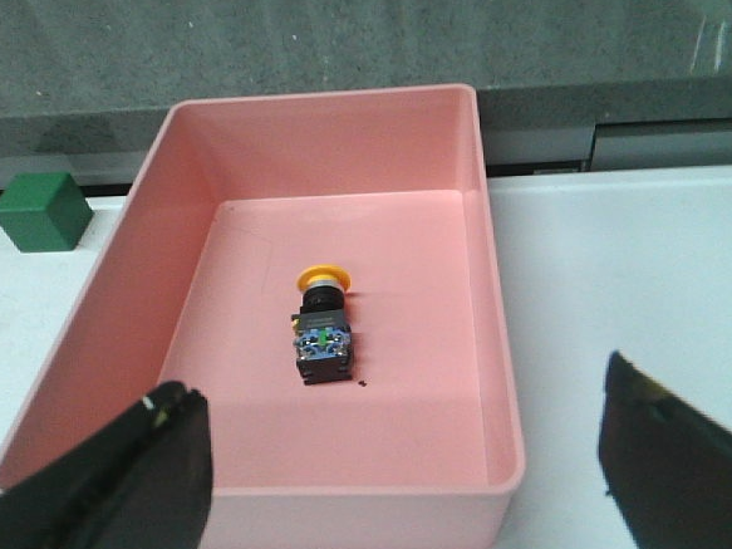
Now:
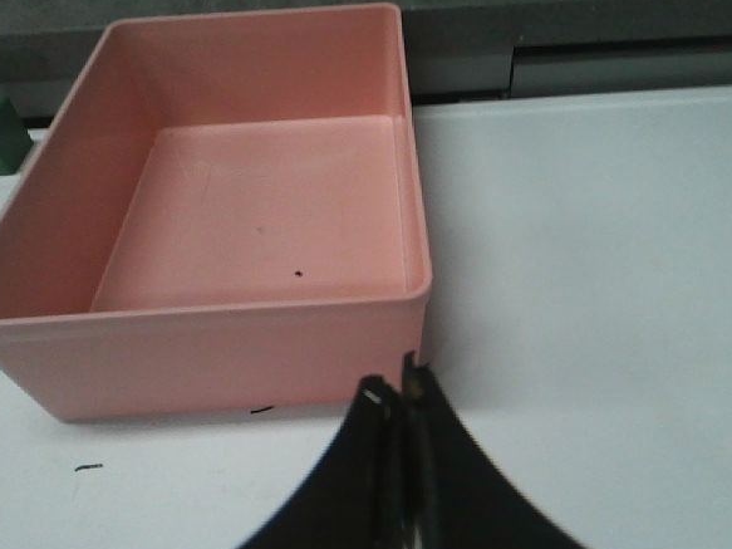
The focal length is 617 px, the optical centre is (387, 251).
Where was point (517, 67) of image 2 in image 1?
[600, 141]
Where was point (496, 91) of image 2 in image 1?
[575, 163]
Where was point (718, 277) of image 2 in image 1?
out of view
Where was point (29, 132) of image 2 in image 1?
[88, 201]
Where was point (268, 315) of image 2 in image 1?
[337, 492]
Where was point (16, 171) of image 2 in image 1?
[77, 246]
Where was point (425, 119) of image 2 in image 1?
[499, 194]
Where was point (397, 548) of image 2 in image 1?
on the gripper
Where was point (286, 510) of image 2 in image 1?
on the gripper
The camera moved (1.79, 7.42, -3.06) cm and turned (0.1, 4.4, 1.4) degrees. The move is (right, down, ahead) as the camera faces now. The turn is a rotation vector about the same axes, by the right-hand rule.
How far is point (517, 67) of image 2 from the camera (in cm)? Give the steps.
In image 1: (600, 141)
Lens distortion: small
Corrected for the turn = (600, 141) rotated by (-0.1, -4.4, -1.4) degrees = (546, 140)
Disparity in y = 140 − 67 = 73 px
Pixels from centre = 140 − 251 = -111 px
Depth = (focal length × move down − pixels from centre × move ahead) ÷ disparity = (617 × 7.42 − (-111) × (-3.06)) ÷ 73 = (4578.14 − 339.66) ÷ 73 = 4238.48 ÷ 73 = 58.1 cm
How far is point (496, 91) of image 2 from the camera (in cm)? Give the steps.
In image 1: (575, 163)
Lens distortion: small
Corrected for the turn = (575, 163) rotated by (-0.1, -4.4, -1.4) degrees = (522, 162)
Disparity in y = 162 − 91 = 71 px
Pixels from centre = 162 − 251 = -89 px
Depth = (focal length × move down − pixels from centre × move ahead) ÷ disparity = (617 × 7.42 − (-89) × (-3.06)) ÷ 71 = (4578.14 − 272.34) ÷ 71 = 4305.8 ÷ 71 = 60.6 cm
